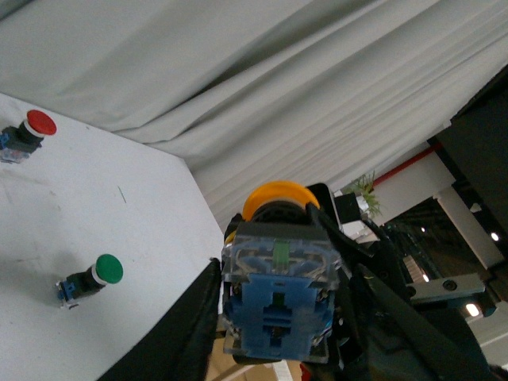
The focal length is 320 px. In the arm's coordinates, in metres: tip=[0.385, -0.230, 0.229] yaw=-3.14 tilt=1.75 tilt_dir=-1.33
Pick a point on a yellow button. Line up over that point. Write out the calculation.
Yellow button: at (279, 294)
Spot straight below the gripper: (281, 261)
Offset right in the image: about 0.003 m
Offset up in the image: about -0.012 m
Image right, in the arm's axes = (cos(yaw), sin(yaw)) = (cos(-3.14), sin(-3.14)) = (-1.000, -0.002)
Image up, in the arm's axes = (-sin(yaw), cos(yaw)) = (0.002, -1.000)
Move = offset right * image right + offset up * image up = 0.003 * (-1.000, -0.002) + (-0.012) * (0.002, -1.000) = (-0.003, 0.012) m
Target = tip + move = (0.385, -0.230) + (-0.003, 0.012) = (0.382, -0.218) m
Length of the move = sqrt((-0.003)^2 + 0.012^2) = 0.012 m
Lined up already (within 0.02 m)? 0.012 < 0.02, so yes
